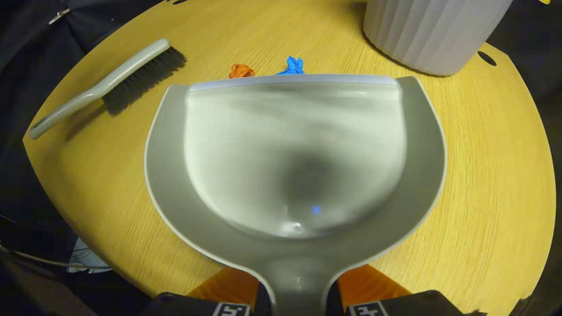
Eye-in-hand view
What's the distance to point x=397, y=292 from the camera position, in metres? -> Its depth is about 0.076 m.
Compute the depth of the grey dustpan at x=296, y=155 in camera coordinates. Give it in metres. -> The grey dustpan at x=296, y=155 sits about 0.169 m away.
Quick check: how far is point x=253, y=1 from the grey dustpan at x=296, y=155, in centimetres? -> My estimate is 48.4 cm.
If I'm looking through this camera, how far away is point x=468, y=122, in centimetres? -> About 21.3 cm.
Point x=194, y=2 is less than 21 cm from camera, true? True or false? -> False
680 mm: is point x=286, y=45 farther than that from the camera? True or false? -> False
